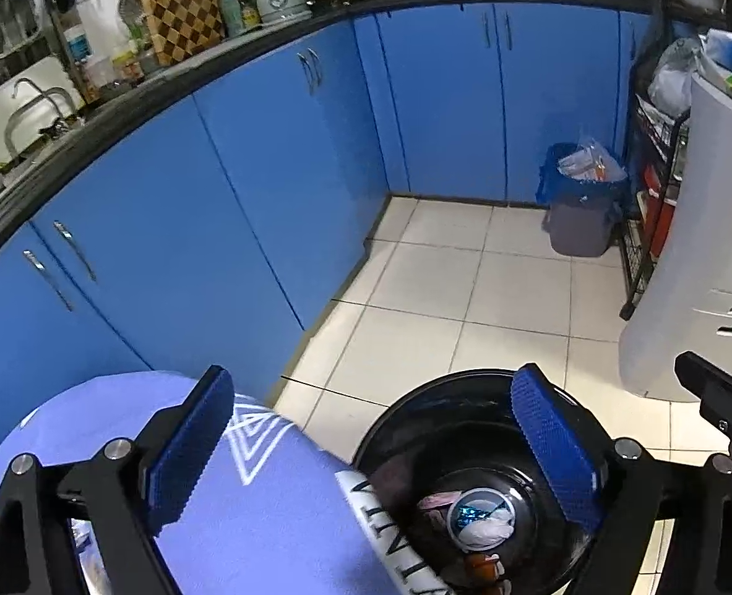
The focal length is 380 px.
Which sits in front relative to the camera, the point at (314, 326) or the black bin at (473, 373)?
The black bin at (473, 373).
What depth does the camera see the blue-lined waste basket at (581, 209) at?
0.951 m.
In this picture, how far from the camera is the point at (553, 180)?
0.986 m.
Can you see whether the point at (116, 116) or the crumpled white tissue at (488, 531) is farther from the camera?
The point at (116, 116).
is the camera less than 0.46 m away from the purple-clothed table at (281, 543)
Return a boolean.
True
